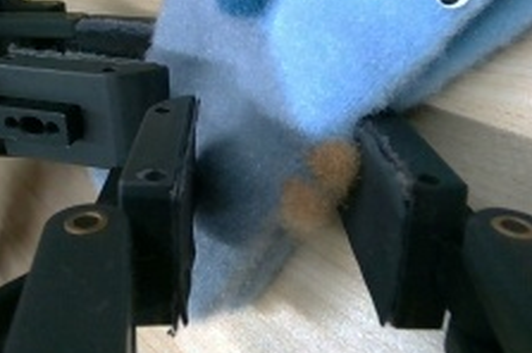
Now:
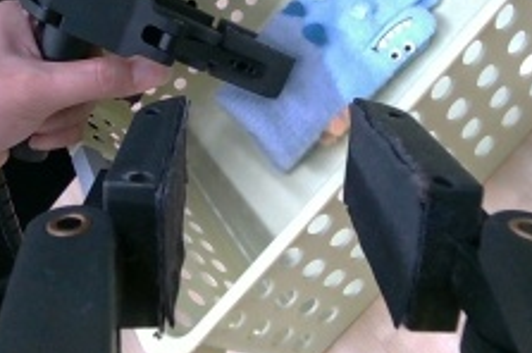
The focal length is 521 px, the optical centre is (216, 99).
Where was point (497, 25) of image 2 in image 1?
out of view
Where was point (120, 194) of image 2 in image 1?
on the gripper
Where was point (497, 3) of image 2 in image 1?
out of view
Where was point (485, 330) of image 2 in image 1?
on the gripper
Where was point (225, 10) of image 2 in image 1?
out of view
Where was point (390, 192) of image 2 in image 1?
on the gripper
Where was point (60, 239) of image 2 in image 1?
on the gripper
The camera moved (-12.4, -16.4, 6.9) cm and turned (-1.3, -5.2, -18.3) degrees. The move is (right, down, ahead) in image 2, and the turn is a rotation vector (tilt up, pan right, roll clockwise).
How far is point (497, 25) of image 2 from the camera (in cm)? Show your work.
Match in image 1: out of view, so can't triangulate
Estimated depth ~ 16.3 cm
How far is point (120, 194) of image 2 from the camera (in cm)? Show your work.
Match in image 1: it moves with the camera, so can't triangulate
Estimated depth ~ 7.0 cm
